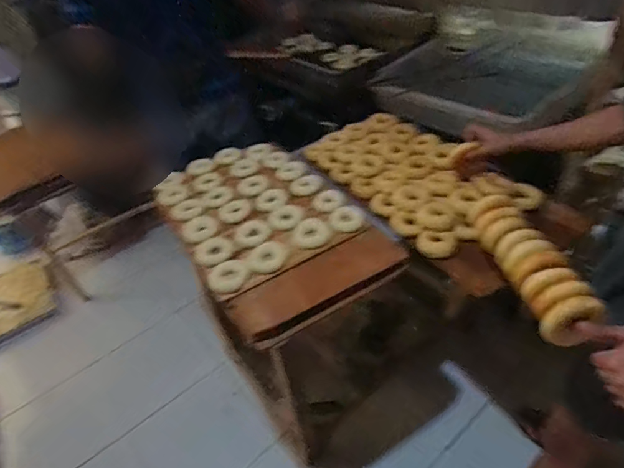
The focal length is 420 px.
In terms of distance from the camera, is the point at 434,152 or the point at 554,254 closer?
the point at 554,254

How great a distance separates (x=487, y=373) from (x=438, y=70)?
4.323ft

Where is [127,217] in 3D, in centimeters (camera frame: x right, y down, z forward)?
(-93.2, -8.3, 210.6)

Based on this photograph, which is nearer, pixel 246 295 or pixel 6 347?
pixel 246 295

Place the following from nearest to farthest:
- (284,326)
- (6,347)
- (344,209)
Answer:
(284,326), (344,209), (6,347)

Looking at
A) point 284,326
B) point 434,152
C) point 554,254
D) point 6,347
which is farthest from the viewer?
point 6,347

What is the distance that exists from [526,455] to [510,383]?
0.650ft

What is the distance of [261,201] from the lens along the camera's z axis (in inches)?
46.10

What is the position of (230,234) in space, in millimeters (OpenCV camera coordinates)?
(-206, 2, 1057)

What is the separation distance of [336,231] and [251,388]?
776 mm

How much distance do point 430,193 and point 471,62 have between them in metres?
1.065

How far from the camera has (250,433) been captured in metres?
1.429

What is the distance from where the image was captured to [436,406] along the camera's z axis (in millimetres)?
1351

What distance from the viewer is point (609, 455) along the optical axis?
43.62 inches

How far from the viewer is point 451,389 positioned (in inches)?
53.48

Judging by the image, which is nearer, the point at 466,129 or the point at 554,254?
the point at 554,254

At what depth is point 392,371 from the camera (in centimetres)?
139.8

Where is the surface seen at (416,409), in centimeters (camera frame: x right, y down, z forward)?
(34.1, 57.0, 135.7)

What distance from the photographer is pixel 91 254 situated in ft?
7.025

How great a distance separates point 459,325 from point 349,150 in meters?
0.686

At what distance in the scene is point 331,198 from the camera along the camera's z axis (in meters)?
1.142

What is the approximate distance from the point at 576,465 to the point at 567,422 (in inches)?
4.24

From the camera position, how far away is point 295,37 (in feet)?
6.571
